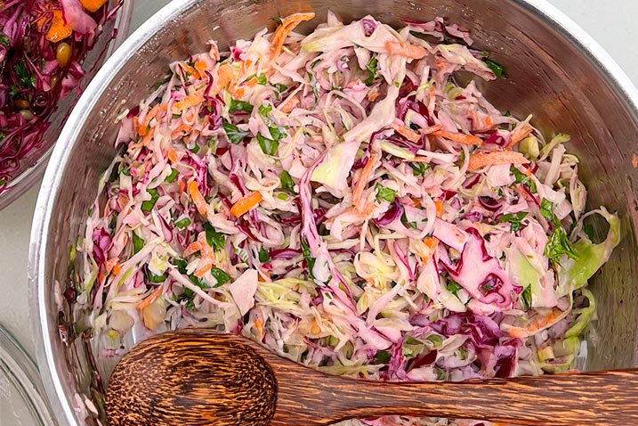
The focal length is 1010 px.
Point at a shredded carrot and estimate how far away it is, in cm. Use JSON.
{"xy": [495, 159], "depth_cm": 47.9}
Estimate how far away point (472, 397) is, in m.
0.420
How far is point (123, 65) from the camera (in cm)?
43.7
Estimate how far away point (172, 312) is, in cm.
48.7
